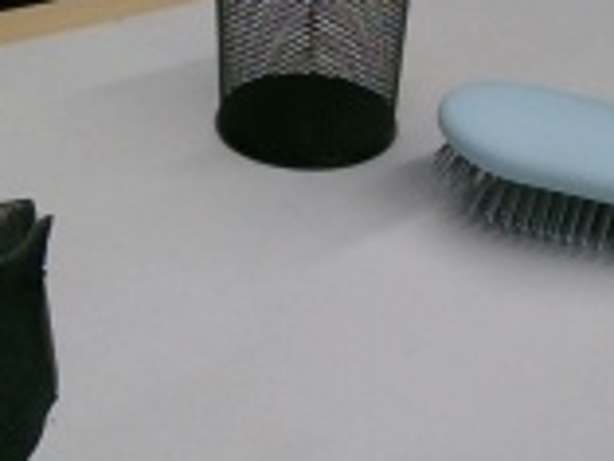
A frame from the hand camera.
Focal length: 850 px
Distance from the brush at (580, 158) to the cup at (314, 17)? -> 11.4 centimetres
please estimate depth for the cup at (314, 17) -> 32.7 centimetres
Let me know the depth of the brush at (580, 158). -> 31.0 centimetres
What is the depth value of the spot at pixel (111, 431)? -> 24.6 centimetres
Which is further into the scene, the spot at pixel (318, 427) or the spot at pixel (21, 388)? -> The spot at pixel (318, 427)
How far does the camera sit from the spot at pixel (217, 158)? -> 37.3 centimetres
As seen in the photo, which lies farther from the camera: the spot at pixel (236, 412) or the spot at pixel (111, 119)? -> The spot at pixel (111, 119)
